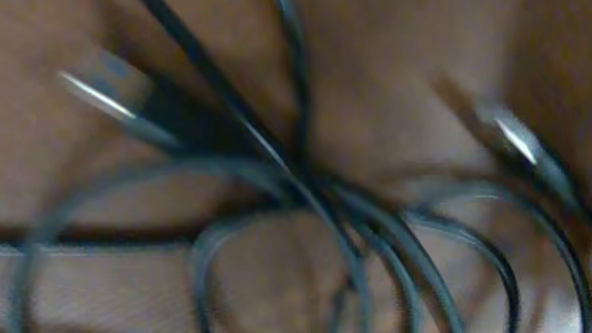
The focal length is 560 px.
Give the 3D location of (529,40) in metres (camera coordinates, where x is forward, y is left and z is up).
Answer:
(0.136, -0.057, 0.030)

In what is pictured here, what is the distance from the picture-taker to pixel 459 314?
155 millimetres

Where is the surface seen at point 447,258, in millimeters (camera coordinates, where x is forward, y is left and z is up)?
(150, -41, -25)

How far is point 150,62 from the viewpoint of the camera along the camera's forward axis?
12.7 centimetres

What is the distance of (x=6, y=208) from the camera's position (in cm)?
13.2

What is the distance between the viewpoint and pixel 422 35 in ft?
0.434

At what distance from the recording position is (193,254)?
0.461ft

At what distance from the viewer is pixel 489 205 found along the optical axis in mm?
147

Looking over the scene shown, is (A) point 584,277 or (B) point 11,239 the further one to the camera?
(A) point 584,277

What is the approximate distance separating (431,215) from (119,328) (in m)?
0.087

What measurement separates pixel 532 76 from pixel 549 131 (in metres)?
0.016

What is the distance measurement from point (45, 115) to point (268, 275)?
0.214 feet

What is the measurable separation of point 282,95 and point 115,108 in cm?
3.8

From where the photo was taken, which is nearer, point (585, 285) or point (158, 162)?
point (158, 162)

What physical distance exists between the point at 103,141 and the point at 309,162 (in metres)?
0.048

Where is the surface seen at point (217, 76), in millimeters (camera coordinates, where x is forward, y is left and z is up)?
(129, 18, 20)

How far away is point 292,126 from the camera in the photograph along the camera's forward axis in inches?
5.30

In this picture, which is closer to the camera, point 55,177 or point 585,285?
point 55,177

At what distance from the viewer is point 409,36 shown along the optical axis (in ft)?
0.433

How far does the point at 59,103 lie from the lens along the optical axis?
0.417ft
